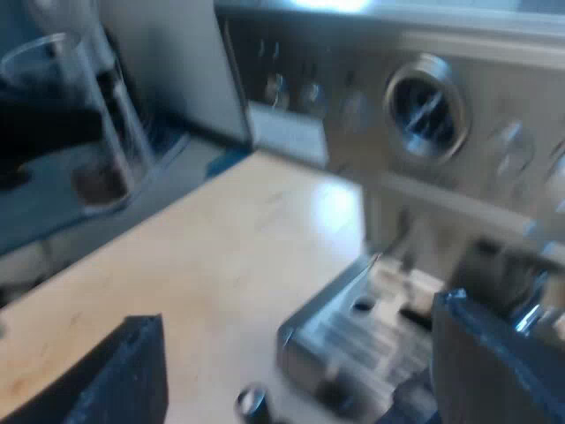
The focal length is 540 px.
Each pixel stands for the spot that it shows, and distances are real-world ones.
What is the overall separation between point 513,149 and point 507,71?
0.03 m

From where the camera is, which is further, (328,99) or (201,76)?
(201,76)

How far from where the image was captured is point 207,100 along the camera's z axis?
2.42 metres

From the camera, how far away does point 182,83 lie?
8.161 ft

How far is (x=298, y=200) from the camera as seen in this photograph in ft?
2.41

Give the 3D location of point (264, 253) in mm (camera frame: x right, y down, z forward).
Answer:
(-32, 39, 656)

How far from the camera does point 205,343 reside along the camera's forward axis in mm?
559

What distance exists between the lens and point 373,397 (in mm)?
407

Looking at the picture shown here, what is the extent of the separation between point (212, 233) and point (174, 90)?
2.02 meters

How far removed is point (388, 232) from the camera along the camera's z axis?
0.49 meters

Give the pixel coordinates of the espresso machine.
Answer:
(424, 115)

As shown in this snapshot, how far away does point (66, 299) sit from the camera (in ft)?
2.18

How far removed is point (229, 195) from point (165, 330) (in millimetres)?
253

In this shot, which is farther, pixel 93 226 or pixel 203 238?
pixel 93 226

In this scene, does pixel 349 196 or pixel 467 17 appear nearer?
pixel 467 17

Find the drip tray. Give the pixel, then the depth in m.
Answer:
[353, 340], 0.448 m

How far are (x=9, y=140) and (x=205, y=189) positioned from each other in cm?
48.5

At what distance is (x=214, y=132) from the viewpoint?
8.400 ft

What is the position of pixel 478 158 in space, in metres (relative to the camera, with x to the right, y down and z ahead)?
(0.082, -0.028, 0.236)
